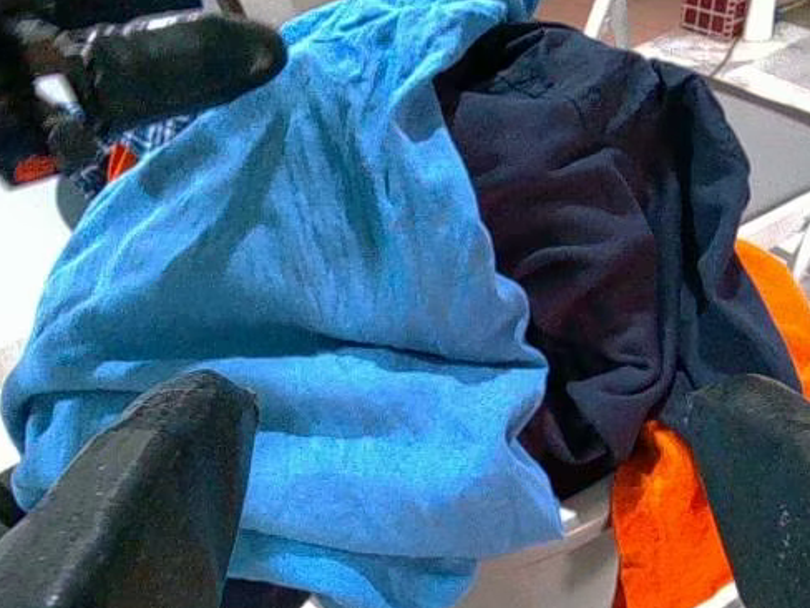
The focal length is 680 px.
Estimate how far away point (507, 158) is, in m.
0.223
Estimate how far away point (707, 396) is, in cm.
10.0
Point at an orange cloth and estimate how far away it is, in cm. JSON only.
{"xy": [658, 480], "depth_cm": 22.5}
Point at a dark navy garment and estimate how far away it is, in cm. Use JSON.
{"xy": [606, 161], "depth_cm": 23.1}
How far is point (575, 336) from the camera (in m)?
0.238
